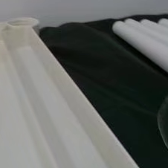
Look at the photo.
<question>Say which is nearer to the lens: the spot at pixel column 63, row 47 or the white tabletop at pixel column 27, row 131.
[1] the spot at pixel column 63, row 47
[2] the white tabletop at pixel column 27, row 131</question>
<answer>[2] the white tabletop at pixel column 27, row 131</answer>
<question>Of the two, the spot at pixel column 26, row 57 and the spot at pixel column 44, row 94, which one is farther back?
[1] the spot at pixel column 26, row 57
[2] the spot at pixel column 44, row 94</question>
<answer>[1] the spot at pixel column 26, row 57</answer>
<question>Estimate, in the real 3D scene, the distance from the spot at pixel column 63, row 47 to the white tabletop at pixel column 27, row 131.
[1] 23.2 centimetres
[2] 50.7 centimetres</question>
<answer>[1] 23.2 centimetres</answer>
<question>Please determine whether the spot at pixel column 32, row 104 is closer to the camera than the spot at pixel column 20, row 142.
[1] Yes
[2] No</question>
<answer>[2] No</answer>
